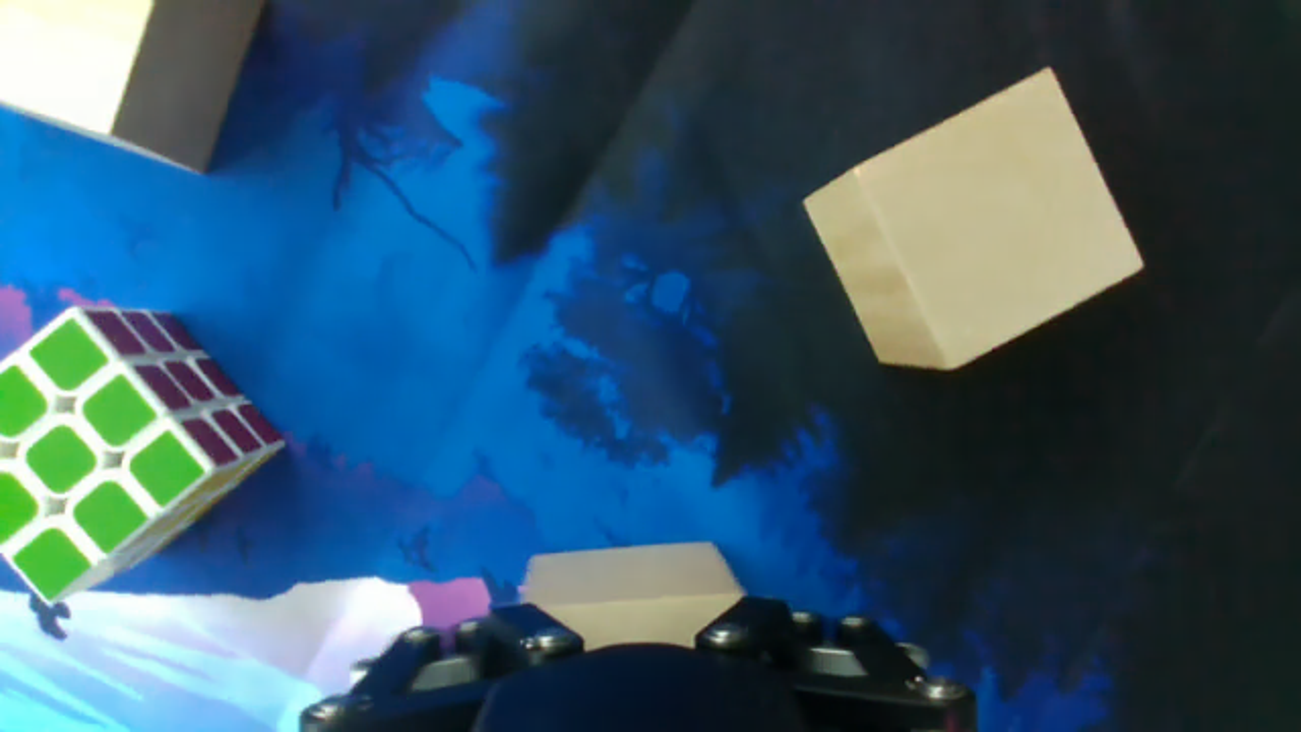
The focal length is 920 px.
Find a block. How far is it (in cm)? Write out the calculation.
Location: (972, 232)
Opposite edges: (847, 295), (1098, 170)
Apparent size = √((1098 − 847)² + (295 − 170)²) = 280 px
Actual size ≈ 7.9 cm
Depth = focal length × actual size / apparent size = 920 × 7.9 / 280 = 26.0 cm
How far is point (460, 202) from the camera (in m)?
0.289
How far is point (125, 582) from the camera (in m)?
0.285
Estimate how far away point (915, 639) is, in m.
0.302
